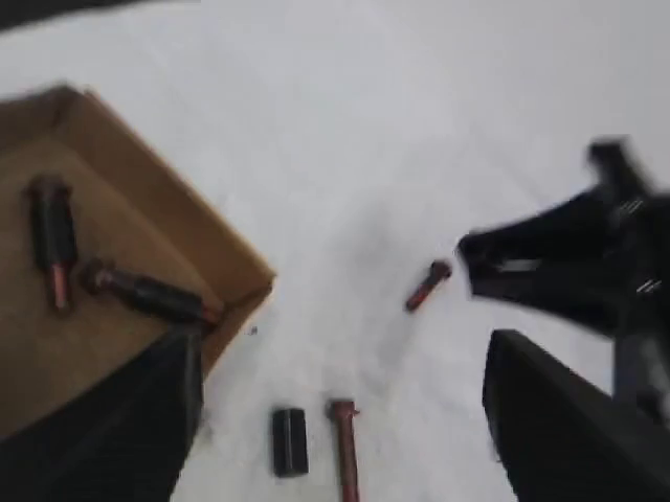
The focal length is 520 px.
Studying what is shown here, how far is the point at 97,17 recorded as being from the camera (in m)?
0.362

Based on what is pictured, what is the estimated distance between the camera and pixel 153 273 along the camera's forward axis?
0.287 metres

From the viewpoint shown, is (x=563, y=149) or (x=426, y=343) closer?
(x=426, y=343)

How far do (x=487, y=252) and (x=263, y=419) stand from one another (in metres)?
0.153

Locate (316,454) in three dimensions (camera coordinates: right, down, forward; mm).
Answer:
(-11, 131, 302)

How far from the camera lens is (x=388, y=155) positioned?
54.1cm

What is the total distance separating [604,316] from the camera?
0.234 metres

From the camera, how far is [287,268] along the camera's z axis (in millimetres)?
360

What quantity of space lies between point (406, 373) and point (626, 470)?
33.2 cm

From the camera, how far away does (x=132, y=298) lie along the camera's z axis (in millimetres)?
259

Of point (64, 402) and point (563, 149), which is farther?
point (563, 149)

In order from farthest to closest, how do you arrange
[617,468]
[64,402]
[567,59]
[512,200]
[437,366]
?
[512,200]
[567,59]
[437,366]
[64,402]
[617,468]

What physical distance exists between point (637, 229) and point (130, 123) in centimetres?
29.2

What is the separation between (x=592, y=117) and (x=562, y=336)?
256mm

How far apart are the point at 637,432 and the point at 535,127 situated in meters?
0.617

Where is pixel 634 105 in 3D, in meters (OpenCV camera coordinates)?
(0.331, -0.137, 0.578)

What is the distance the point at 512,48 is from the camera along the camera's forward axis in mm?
610

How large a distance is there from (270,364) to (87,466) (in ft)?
0.816

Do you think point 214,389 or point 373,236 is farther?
point 373,236

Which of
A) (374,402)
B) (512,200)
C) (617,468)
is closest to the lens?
(617,468)

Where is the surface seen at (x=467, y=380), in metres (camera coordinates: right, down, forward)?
(0.111, 0.128, 0.436)

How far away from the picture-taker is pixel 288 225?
0.383m

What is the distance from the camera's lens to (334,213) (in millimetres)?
429
